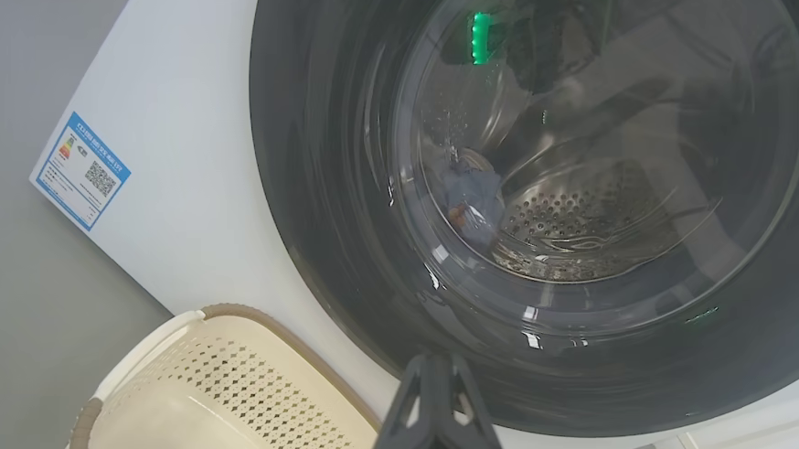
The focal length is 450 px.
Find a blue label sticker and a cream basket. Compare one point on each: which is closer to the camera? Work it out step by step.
Blue label sticker: pixel (79, 171), depth ≈ 40.0 cm
Cream basket: pixel (79, 442), depth ≈ 25.5 cm
Depths: 25.5 < 40.0
Closer: cream basket
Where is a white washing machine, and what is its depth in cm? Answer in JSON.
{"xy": [186, 166], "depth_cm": 37.6}
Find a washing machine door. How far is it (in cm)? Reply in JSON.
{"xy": [605, 166], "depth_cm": 35.8}
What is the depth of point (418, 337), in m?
0.39
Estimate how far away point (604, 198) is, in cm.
37.1
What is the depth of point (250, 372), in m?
0.46
